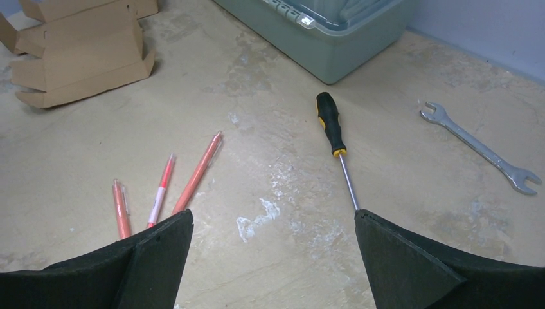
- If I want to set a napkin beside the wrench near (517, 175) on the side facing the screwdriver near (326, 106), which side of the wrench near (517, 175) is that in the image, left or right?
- left
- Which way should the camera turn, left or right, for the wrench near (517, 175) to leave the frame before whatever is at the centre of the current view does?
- left
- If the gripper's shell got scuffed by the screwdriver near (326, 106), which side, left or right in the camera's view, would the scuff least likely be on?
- left
